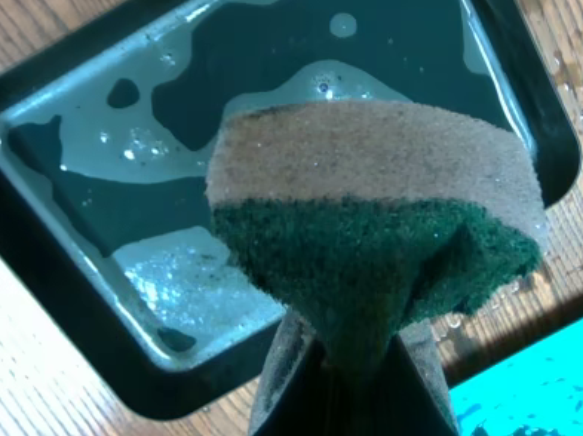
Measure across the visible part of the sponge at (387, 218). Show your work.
Real size ~ 4.2 cm
Edges: (315, 104), (447, 312)
Size in the image = sqrt((447 - 315)**2 + (312 - 104)**2) = 246 px
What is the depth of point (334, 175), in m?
0.071
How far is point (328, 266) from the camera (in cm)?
7.2
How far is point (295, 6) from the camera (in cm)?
24.7
